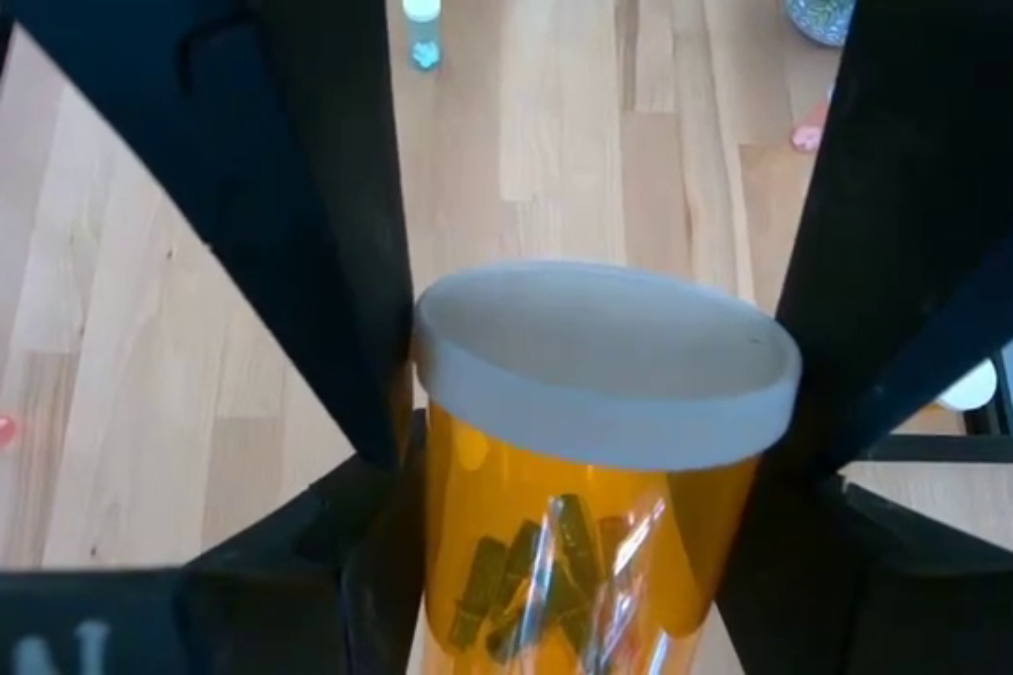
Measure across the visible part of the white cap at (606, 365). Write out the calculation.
Real size ≈ 4.3 cm
Edges: (418, 337), (794, 393)
Size in the image = √((794 - 418)² + (393 - 337)²) = 380 px
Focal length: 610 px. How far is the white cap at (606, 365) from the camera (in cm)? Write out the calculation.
Distance from the camera = focal length × real size / size in the image = 610 × 4.3 / 380 = 6.9 cm
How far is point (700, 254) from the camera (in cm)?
44.9
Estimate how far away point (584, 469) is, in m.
0.065
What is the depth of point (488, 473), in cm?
6.9
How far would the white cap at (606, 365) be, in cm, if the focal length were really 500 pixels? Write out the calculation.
Distance from the camera = focal length × real size / size in the image = 500 × 4.3 / 380 = 5.7 cm
